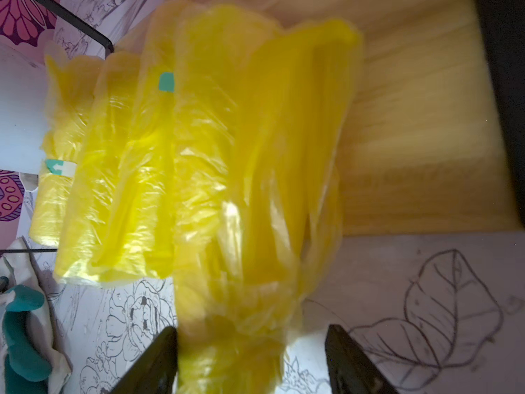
Estimate the left/right move needed to align the gripper with the teal-and-beige glove seen at (22, 328). (in millimeters)
Answer:
left: 265
What advance is still needed to bring the fingertips level with the teal-and-beige glove seen at (22, 328)? (in millimeters)
Answer:
120
